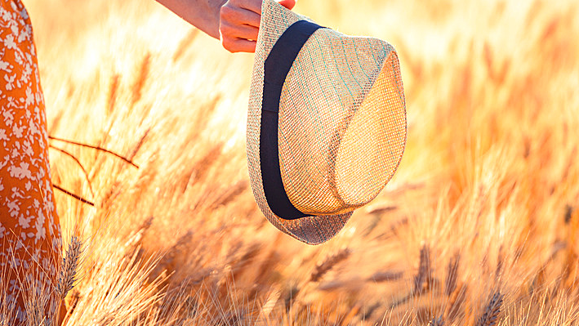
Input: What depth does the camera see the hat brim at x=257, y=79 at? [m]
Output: It's 0.941 m away.
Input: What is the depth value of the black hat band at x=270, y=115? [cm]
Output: It's about 93.7 cm away.
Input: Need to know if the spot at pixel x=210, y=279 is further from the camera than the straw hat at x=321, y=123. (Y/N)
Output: Y
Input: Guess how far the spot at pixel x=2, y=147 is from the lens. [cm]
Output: Around 101.1 cm.
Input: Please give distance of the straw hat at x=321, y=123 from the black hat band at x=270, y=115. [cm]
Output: approx 5.7 cm
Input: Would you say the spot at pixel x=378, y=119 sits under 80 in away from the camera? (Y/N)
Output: Y
